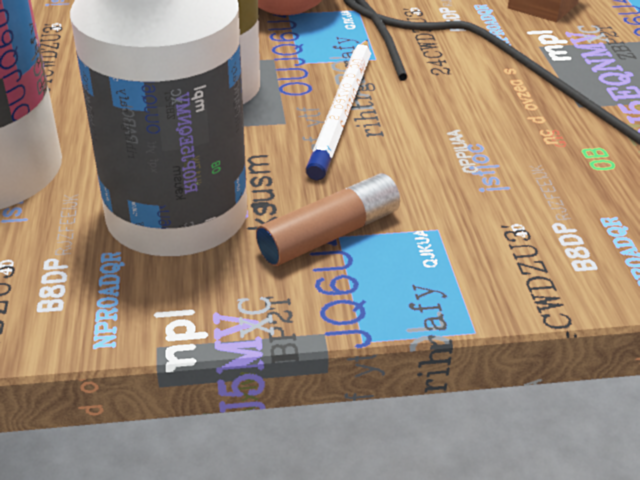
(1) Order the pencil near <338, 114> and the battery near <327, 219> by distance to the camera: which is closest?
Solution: battery
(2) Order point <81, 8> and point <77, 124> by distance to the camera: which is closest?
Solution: point <81, 8>
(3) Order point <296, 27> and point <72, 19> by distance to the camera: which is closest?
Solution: point <72, 19>
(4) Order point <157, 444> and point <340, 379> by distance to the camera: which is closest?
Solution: point <340, 379>
